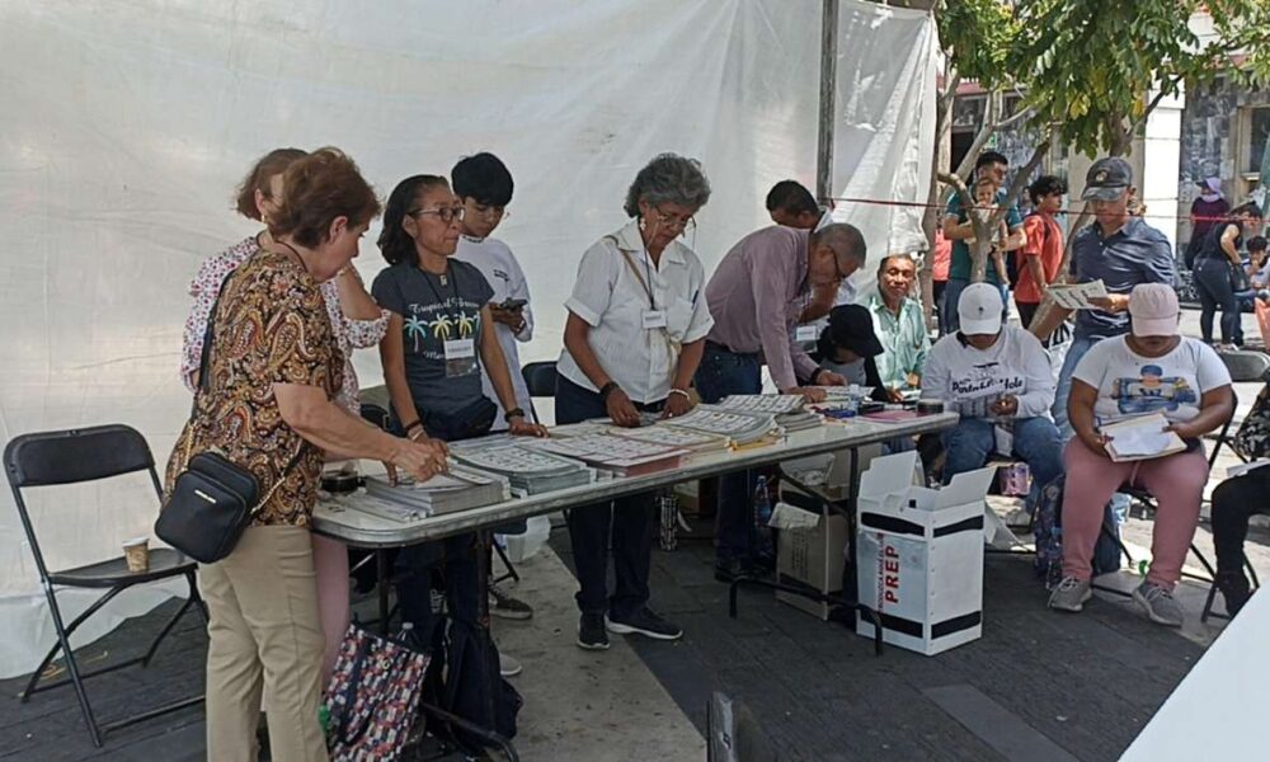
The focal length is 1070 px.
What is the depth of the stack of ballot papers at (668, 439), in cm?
304.5
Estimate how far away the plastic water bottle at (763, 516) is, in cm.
425.8
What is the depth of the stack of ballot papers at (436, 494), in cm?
241.6
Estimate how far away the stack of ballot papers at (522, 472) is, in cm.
264.1
